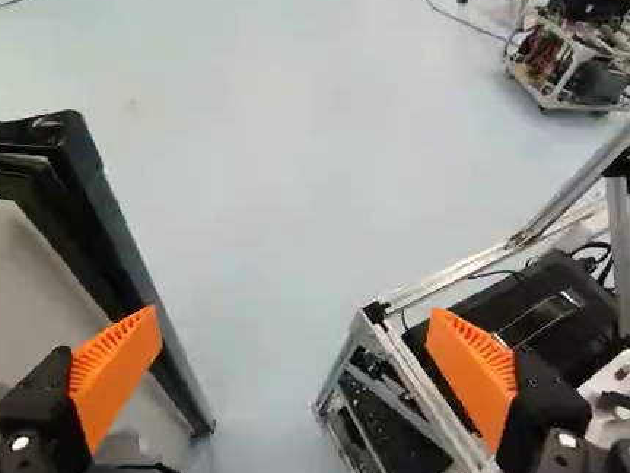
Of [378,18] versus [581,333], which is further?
[378,18]

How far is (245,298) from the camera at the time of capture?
992mm

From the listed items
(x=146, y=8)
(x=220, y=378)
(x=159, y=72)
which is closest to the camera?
(x=220, y=378)

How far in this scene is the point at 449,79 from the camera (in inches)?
78.58

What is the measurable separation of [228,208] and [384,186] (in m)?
0.607

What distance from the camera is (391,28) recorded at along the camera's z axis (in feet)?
7.697

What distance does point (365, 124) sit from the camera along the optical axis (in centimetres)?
161.7

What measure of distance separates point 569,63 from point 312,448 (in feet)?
6.556

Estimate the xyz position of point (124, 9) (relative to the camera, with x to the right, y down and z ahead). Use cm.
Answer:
(-117.4, -140.0, 207.0)

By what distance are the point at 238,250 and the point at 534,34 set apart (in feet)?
6.424

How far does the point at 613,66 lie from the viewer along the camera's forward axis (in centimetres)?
173.4

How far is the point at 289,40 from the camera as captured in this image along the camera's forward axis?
81.47 inches

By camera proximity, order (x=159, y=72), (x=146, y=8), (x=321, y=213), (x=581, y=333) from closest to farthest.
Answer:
(x=581, y=333)
(x=321, y=213)
(x=159, y=72)
(x=146, y=8)

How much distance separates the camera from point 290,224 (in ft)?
3.917

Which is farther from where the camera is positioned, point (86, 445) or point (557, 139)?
point (557, 139)

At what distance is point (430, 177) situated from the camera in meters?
1.450

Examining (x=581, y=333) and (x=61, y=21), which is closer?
(x=581, y=333)

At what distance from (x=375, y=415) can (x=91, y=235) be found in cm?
51.0

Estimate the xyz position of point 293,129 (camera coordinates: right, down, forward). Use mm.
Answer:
(-95, -471, 1530)

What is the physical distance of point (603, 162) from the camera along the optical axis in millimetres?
396

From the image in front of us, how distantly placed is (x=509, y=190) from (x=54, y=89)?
2.023 meters

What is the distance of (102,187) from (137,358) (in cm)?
11.6

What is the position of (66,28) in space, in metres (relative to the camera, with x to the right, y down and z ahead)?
(-1.389, -1.163, 1.851)
